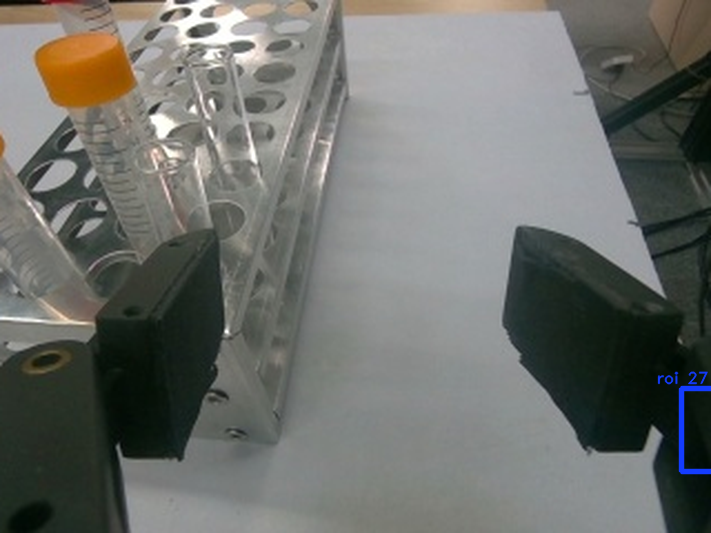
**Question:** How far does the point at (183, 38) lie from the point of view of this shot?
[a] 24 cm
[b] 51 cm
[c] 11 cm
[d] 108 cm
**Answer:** [a] 24 cm

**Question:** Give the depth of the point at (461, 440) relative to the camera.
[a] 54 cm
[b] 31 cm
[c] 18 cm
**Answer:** [c] 18 cm

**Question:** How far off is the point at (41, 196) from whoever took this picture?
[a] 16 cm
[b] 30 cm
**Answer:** [a] 16 cm

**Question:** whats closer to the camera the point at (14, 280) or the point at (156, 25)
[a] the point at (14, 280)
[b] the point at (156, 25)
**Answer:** [a] the point at (14, 280)

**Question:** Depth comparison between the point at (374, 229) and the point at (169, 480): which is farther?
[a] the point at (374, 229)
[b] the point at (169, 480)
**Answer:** [a] the point at (374, 229)

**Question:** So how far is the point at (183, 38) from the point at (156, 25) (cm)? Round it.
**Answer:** 3 cm.

